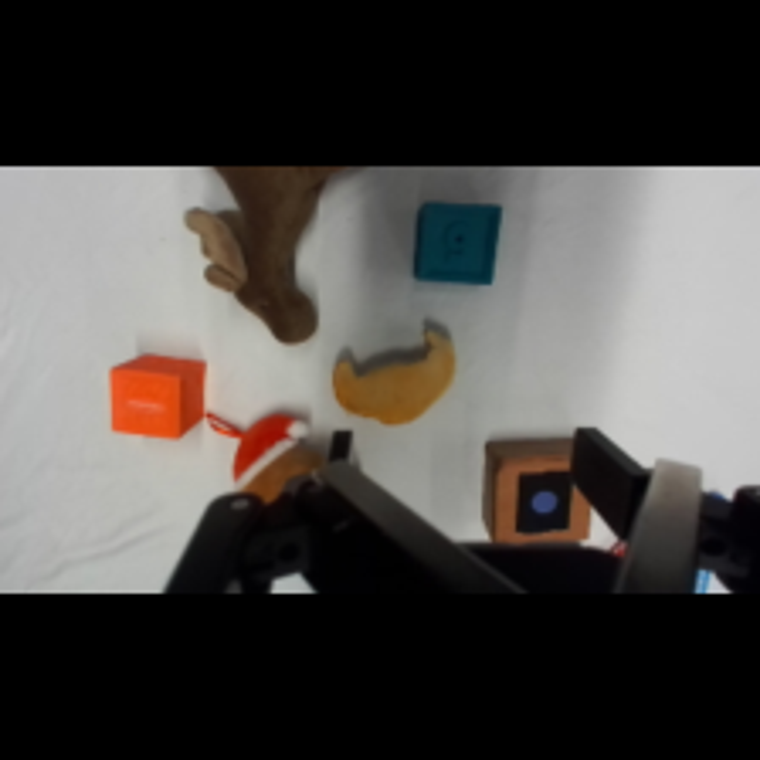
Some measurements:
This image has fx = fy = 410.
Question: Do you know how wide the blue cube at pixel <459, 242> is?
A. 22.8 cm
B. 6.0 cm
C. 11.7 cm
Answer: B

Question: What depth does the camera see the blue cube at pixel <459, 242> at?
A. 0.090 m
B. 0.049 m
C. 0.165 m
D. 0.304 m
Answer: D

